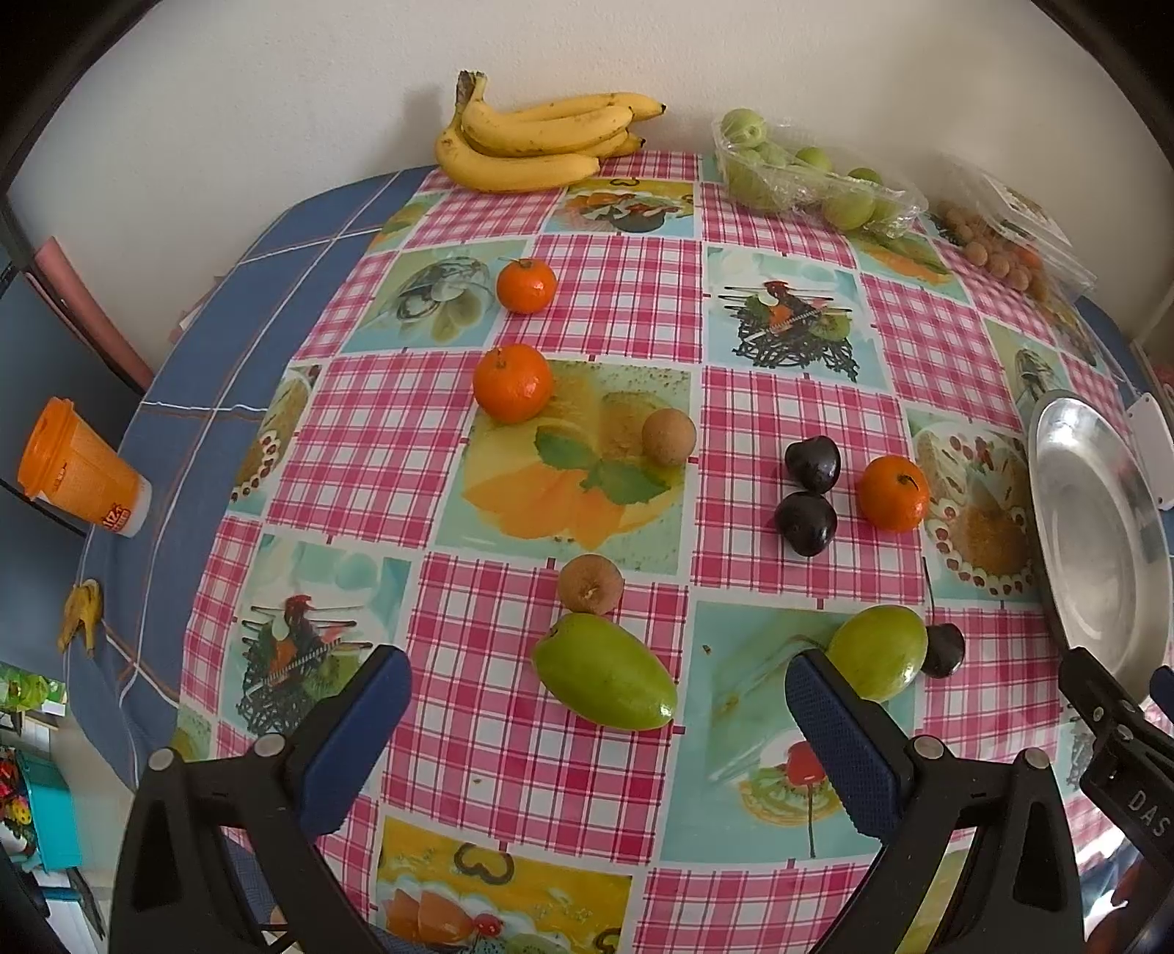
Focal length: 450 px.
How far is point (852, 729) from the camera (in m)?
0.070
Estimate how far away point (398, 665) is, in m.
0.095
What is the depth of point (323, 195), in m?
0.409
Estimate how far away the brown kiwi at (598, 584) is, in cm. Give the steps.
Real span ≈ 2.5 cm
Edges: (557, 579), (623, 587)
Span in the image = √((623 − 557)² + (587 − 579)²) = 66 px
Depth = focal length × real span ÷ span in the image = 450 × 2.5 ÷ 66 = 17.0 cm
